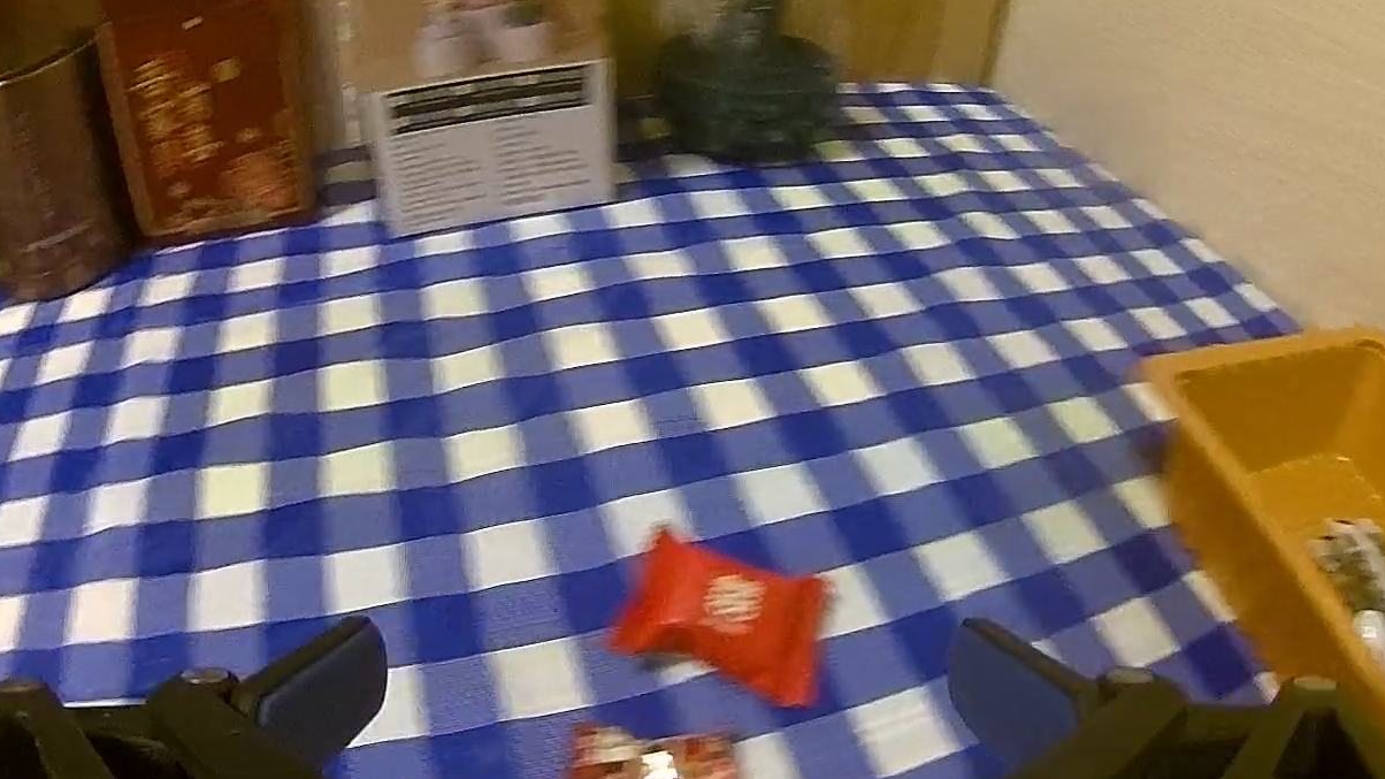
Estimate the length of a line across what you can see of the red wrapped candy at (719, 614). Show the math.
Actual size ≈ 6.6 cm
Edge pixels: (634, 586), (820, 648)
Size in pixels = sqrt((820 - 634)^2 + (648 - 586)^2) = 196 px
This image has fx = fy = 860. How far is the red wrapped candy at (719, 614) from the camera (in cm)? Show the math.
Distance = focal length * actual size / size in pixels = 860 * 6.6 / 196 = 29.0 cm
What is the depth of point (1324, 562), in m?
0.302
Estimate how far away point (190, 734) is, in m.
0.076
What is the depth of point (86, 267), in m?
0.412
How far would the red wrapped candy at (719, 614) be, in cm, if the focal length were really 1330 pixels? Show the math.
Distance = focal length * actual size / size in pixels = 1330 * 6.6 / 196 = 44.8 cm
